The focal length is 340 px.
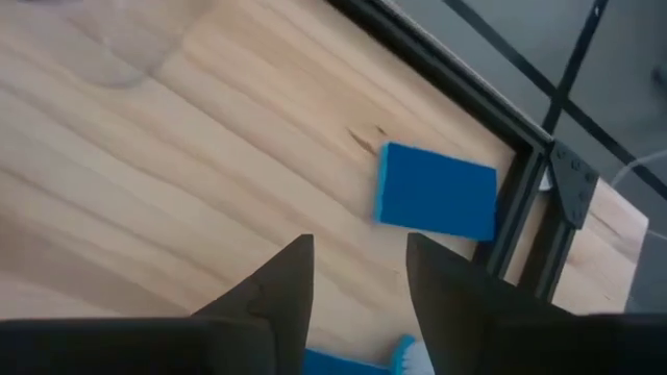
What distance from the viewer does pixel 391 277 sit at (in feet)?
0.865

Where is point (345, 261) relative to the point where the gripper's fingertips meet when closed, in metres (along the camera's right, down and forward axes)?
(0.000, 0.035, 0.144)

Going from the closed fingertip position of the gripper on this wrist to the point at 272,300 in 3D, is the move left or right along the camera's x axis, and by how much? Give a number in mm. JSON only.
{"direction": "left", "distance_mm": 21}

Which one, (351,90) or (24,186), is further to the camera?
(351,90)

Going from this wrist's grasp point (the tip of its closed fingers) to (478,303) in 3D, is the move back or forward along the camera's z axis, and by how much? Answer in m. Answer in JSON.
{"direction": "back", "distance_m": 0.045}

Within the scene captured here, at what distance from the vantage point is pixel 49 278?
19.7cm

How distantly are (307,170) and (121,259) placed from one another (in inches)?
5.33

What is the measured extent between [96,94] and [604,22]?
233.7 cm

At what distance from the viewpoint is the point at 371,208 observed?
266mm

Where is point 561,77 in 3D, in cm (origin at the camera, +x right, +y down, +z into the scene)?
(110.2, -54.0, 159.6)

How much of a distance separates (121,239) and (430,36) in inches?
10.99

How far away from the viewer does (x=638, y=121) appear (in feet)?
5.714

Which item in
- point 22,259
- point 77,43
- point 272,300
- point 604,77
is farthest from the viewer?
point 604,77

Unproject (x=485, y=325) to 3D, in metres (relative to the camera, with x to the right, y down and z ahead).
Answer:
(0.028, 0.025, 0.062)

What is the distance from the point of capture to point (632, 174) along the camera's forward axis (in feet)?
5.524

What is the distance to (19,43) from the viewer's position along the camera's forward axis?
20.6 centimetres

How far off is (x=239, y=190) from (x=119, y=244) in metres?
0.081

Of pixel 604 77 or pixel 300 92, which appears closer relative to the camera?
pixel 300 92

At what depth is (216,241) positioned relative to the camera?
228mm

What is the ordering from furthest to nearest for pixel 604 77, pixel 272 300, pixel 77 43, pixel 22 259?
pixel 604 77 → pixel 77 43 → pixel 22 259 → pixel 272 300

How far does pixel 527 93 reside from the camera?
59.72 inches

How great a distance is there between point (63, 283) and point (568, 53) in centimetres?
207.9

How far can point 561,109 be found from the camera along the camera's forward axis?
1574mm

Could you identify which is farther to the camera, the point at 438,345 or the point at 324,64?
the point at 324,64

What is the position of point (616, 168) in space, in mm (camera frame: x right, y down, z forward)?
(1415, -111, 1654)

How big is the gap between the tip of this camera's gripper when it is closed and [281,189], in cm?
14.6

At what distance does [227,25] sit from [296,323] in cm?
23.8
